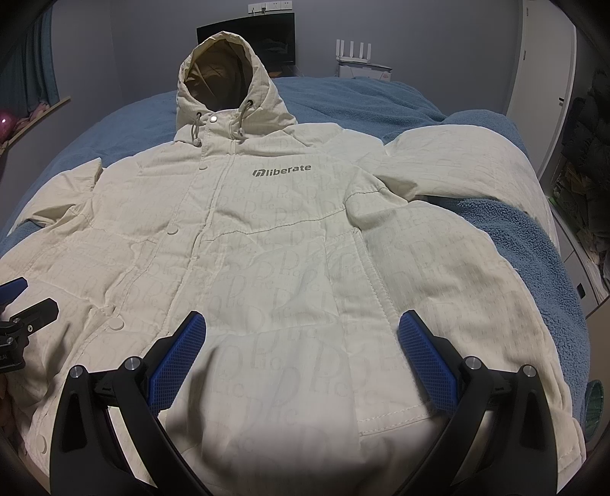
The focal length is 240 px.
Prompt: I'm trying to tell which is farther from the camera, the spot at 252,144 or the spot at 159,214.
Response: the spot at 252,144

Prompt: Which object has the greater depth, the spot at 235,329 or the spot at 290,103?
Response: the spot at 290,103

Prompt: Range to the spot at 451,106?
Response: 132.4 cm

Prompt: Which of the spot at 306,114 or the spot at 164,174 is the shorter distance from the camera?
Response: the spot at 164,174

